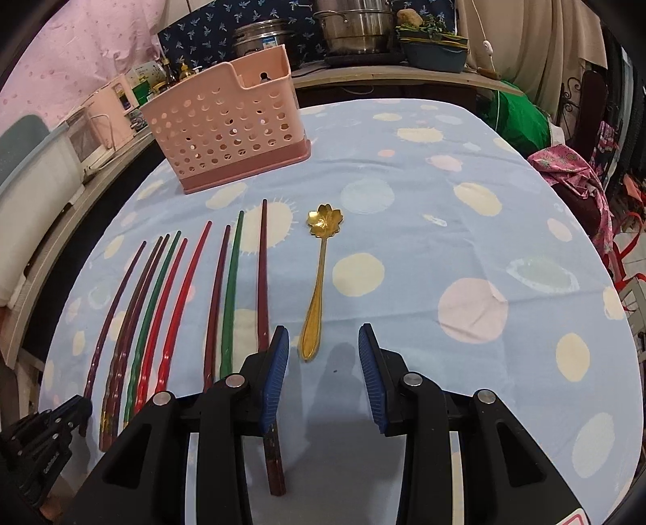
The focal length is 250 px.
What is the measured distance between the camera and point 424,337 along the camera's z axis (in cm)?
13.2

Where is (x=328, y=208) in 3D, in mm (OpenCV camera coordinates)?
(3, -51, 198)

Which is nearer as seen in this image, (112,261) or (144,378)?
(144,378)

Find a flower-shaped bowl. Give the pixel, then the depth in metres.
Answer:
[319, 283], 0.170 metres

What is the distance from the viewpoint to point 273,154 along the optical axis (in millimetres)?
271

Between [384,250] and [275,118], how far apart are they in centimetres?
19.4

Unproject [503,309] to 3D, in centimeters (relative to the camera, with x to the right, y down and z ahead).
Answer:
(11.4, 2.4, 12.9)

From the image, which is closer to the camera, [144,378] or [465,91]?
[144,378]

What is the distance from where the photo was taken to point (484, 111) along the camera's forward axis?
0.643 meters

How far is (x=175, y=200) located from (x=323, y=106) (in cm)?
33.3

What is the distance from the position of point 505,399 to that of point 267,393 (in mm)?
126

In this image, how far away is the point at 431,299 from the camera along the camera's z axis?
0.145 m

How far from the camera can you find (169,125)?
0.221 metres

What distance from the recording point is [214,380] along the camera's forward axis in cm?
13.9

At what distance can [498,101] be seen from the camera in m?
0.575

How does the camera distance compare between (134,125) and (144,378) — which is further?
(134,125)

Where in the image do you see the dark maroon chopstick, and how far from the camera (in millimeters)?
(263, 279), 179 millimeters

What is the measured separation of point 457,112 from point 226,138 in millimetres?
398

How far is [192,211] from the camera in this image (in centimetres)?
26.5
